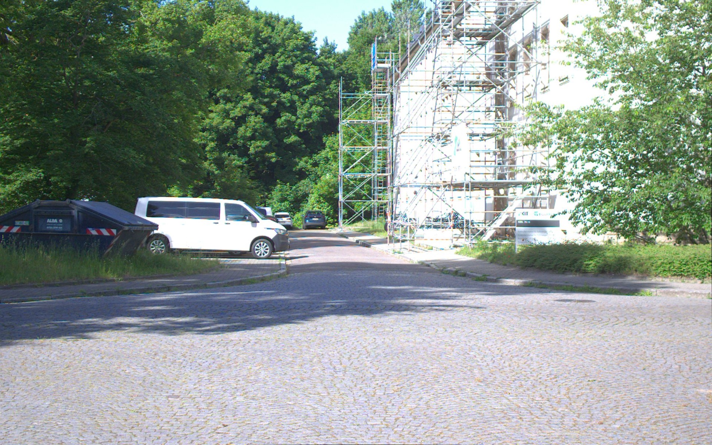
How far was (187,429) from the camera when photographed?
8.94 meters

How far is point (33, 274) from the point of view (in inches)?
1011

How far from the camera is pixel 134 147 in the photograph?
57.8 meters

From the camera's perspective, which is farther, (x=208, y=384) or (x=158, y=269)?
(x=158, y=269)

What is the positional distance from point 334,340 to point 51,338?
336 cm

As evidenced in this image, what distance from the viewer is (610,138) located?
30707mm

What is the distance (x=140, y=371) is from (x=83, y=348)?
2.10 metres

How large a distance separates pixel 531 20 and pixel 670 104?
15339 millimetres

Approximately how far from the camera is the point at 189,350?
13.7 meters

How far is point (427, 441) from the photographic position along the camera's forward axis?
8526mm

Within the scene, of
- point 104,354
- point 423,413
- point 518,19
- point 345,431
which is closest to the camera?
point 345,431

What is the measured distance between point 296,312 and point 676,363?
6820mm

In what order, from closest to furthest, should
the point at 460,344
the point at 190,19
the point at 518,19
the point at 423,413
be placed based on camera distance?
1. the point at 423,413
2. the point at 460,344
3. the point at 518,19
4. the point at 190,19

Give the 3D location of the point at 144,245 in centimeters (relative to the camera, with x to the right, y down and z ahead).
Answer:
(-479, 62, 2903)

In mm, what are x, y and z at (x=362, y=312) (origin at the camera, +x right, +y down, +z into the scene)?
(135, 1377, 18670)

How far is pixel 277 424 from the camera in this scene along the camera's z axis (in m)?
9.18

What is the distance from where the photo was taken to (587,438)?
342 inches

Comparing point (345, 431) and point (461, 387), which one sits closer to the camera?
point (345, 431)

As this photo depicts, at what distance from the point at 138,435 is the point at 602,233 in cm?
2423

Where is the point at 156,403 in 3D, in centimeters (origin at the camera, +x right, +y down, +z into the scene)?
(-156, 146, 1008)

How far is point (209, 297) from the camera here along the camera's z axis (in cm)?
2268

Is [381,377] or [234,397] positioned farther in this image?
[381,377]

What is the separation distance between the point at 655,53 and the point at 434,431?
71.3 feet
